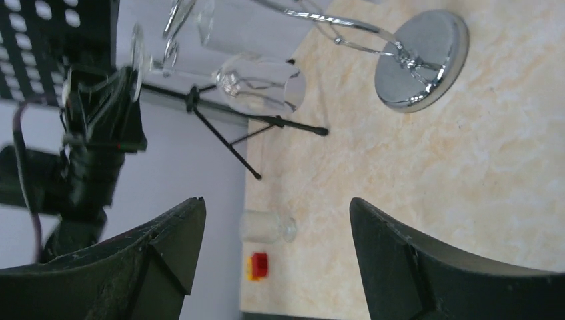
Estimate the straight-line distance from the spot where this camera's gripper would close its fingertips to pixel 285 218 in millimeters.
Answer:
566

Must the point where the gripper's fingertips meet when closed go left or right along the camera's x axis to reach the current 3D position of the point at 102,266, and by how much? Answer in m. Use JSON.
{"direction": "left", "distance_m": 0.037}

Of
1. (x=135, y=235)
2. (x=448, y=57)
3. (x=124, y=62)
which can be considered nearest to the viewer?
(x=135, y=235)

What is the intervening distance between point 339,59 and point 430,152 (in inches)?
13.20

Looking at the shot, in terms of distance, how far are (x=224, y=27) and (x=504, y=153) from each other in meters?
0.724

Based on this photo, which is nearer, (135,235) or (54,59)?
(135,235)

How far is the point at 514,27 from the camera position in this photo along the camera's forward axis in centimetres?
31.6

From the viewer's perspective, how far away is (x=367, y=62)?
0.538 meters

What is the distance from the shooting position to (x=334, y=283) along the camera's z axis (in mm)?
501

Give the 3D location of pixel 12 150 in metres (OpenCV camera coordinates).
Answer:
(-0.307, -0.013, 0.324)

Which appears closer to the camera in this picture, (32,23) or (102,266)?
(102,266)

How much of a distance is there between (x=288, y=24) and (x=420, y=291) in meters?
0.816

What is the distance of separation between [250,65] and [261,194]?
59.3cm

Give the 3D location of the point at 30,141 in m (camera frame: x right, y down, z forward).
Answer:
(-0.715, -0.057, 0.808)

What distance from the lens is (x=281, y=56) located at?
0.882 meters

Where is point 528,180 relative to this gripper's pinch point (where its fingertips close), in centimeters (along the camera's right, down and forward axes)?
(24.3, -0.3, 12.9)

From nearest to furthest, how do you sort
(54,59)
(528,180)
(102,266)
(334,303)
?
(102,266)
(528,180)
(334,303)
(54,59)

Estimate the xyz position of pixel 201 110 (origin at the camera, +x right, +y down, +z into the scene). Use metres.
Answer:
(-0.309, -0.196, 1.097)

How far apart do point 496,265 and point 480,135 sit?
1.044 ft

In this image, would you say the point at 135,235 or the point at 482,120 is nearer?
the point at 135,235

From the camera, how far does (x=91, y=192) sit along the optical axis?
13.70 inches

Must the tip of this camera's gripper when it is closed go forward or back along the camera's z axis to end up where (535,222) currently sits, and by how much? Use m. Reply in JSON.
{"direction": "forward", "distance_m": 0.117}

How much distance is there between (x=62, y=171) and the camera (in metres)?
0.345

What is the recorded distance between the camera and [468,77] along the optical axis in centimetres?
35.3

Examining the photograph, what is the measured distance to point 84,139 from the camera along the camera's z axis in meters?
0.292

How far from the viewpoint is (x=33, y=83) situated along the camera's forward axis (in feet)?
2.103

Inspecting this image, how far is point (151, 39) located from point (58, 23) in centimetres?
30.2
